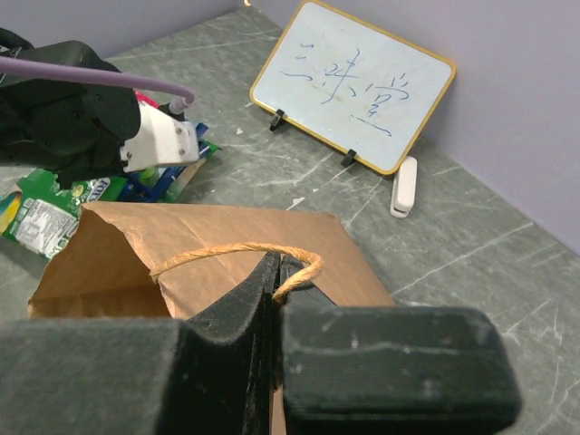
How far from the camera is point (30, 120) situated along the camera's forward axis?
243 millimetres

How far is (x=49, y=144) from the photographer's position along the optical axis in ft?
0.830

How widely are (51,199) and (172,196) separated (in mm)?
155

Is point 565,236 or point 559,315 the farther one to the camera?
point 565,236

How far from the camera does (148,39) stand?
2.550 feet

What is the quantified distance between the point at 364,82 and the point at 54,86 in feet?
1.581

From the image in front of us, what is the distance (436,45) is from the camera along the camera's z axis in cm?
57.2

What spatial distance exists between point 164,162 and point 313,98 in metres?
0.342

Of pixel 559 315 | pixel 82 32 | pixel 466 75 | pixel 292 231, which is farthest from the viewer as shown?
pixel 82 32

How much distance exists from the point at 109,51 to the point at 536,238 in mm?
886

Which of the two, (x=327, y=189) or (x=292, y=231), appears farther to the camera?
(x=327, y=189)

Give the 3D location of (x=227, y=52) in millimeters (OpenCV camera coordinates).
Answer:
(-146, -346, 754)

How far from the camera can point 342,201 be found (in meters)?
0.579

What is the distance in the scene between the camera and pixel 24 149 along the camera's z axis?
262 mm

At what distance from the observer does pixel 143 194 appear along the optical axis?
504 mm

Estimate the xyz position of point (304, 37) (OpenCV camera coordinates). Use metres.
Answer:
(0.014, -0.314, 0.627)

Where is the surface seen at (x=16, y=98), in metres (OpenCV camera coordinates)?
(-0.183, -0.076, 0.230)

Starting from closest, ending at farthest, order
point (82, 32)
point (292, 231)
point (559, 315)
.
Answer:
point (292, 231) < point (559, 315) < point (82, 32)

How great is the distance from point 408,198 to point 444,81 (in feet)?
0.669

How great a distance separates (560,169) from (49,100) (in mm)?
625

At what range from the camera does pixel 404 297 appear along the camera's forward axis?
19.81 inches

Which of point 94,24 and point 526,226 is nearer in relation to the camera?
point 526,226

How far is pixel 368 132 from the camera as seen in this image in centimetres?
59.4
